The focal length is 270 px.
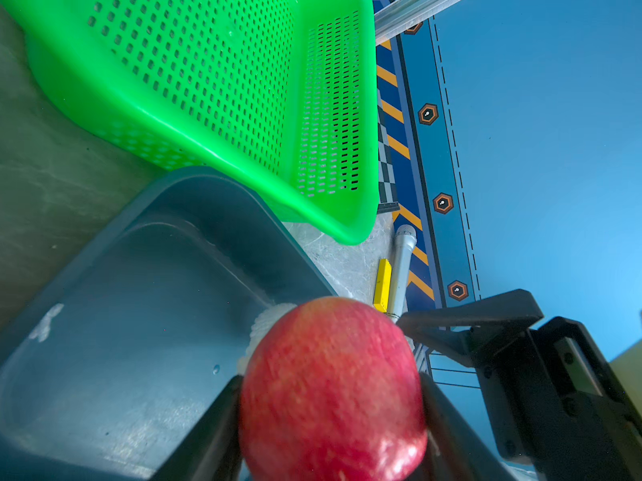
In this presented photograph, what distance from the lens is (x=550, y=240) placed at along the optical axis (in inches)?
20.86

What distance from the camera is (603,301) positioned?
1.646 feet

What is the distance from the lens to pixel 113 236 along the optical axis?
11.8 centimetres

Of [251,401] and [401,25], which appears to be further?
[401,25]

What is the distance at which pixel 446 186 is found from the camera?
611 millimetres

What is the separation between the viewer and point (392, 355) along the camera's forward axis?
8.4 centimetres

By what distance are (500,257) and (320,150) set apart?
1.631ft

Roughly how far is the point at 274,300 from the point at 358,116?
207 mm

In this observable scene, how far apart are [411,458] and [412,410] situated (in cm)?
1.1

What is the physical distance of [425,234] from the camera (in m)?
0.649

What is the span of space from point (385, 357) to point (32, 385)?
0.164 m

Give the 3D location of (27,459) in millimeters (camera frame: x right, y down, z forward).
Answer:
(-132, 93, 128)

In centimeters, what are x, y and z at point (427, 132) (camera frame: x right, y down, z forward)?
(24.9, -23.5, 61.3)

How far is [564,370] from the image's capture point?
0.154 m

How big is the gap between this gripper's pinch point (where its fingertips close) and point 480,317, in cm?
11.6

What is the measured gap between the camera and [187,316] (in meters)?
0.195

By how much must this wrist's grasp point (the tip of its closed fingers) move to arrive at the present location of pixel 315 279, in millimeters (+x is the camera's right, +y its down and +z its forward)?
(-8, -18, 137)

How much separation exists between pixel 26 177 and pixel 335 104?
0.272 meters

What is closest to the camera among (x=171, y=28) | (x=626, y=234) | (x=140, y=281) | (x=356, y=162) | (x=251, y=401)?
(x=251, y=401)

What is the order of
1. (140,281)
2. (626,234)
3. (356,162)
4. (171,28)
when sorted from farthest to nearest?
(626,234), (356,162), (171,28), (140,281)

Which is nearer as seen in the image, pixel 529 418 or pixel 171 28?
pixel 529 418

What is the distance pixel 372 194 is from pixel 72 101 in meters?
0.218

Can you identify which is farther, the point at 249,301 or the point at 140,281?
the point at 249,301

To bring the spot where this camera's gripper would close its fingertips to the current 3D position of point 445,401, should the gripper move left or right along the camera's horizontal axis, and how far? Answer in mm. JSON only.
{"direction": "right", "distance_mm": 33}

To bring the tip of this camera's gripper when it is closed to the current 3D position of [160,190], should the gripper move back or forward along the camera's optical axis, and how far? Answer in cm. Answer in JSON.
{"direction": "forward", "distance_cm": 4.2}

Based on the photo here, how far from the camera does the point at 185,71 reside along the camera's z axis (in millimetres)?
218

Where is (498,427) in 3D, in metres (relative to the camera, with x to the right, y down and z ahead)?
(0.116, 0.115, 0.173)
